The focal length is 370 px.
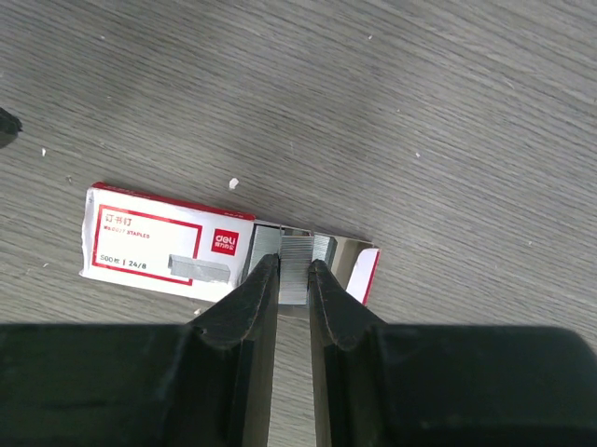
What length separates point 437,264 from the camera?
6.72 inches

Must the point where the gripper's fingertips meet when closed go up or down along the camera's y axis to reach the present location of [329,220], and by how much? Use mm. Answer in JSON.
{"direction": "up", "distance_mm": 19}

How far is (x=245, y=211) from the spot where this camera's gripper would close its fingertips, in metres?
0.03

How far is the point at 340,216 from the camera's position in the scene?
0.539ft

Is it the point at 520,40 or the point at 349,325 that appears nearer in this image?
the point at 349,325

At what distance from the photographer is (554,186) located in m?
0.17

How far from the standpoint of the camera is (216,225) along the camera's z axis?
0.495 ft

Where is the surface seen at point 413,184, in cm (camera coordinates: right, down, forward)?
(5.1, -1.7, 16.3)

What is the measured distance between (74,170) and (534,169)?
0.20 meters

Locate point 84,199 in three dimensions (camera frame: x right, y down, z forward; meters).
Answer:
(-0.094, -0.010, 0.157)

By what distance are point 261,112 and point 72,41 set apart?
81 millimetres

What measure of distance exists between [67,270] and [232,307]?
0.372ft

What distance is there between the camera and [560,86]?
15.8 centimetres

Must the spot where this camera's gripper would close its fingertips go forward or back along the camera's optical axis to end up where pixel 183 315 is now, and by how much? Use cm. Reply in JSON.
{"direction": "forward", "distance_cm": 2.0}

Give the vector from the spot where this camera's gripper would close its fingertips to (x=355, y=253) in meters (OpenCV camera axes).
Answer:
(0.027, -0.005, 0.007)

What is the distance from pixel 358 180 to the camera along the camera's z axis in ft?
0.53

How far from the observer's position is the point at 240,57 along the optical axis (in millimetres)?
150

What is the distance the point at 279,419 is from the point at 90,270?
0.11 meters

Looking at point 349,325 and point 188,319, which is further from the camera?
point 188,319

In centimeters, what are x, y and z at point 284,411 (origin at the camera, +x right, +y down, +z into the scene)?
(-0.8, 9.4, 18.1)

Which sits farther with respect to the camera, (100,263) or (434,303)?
(434,303)

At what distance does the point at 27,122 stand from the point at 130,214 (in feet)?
0.19

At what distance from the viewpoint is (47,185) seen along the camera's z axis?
156mm

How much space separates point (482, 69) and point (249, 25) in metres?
0.10

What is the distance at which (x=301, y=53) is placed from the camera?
5.94 inches
